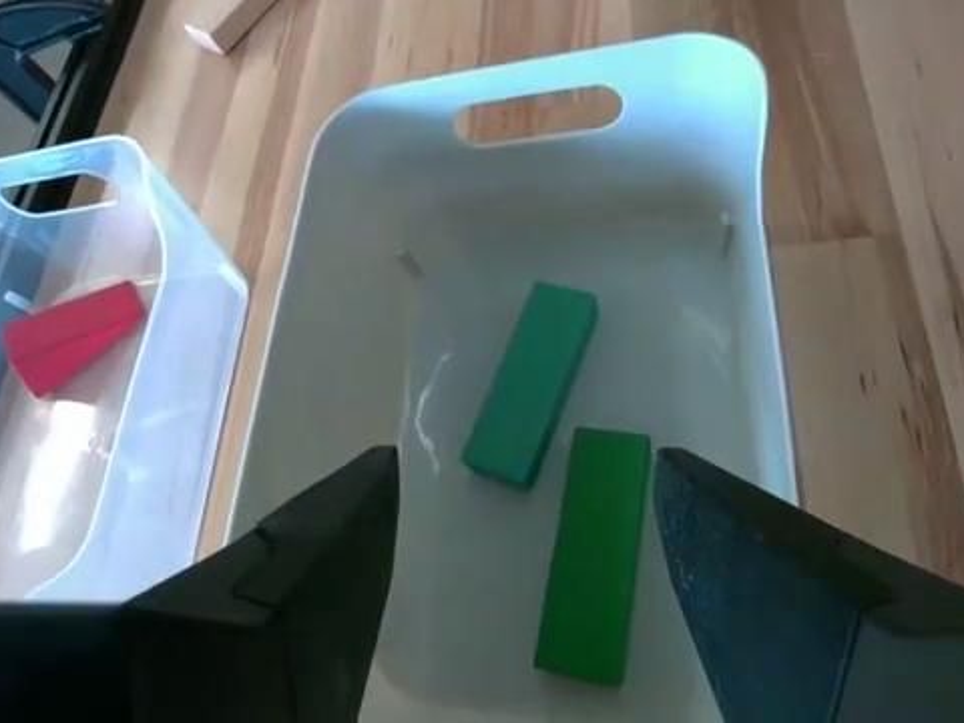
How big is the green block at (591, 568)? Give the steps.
Actual span ~ 7.5 cm
Endpoints: (578, 677), (608, 432)
Span in pixels = sqrt((608 - 578)**2 + (677 - 432)**2) = 247 px
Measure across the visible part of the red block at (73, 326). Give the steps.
Actual span ~ 3.2 cm
Endpoints: (61, 303), (91, 362)
Span in pixels = sqrt((91 - 61)**2 + (362 - 303)**2) = 66 px
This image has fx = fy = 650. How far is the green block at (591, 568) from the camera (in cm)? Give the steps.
Depth = focal length * actual span / span in pixels = 650 * 7.5 / 247 = 19.7 cm
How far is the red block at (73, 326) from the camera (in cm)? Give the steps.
Depth = focal length * actual span / span in pixels = 650 * 3.2 / 66 = 31.5 cm
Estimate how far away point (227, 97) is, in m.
0.373
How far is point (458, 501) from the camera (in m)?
0.232
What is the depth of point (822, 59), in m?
0.270
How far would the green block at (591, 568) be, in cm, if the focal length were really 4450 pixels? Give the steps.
Depth = focal length * actual span / span in pixels = 4450 * 7.5 / 247 = 135.1 cm
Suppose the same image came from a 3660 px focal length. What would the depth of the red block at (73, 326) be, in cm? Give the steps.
Depth = focal length * actual span / span in pixels = 3660 * 3.2 / 66 = 177.5 cm
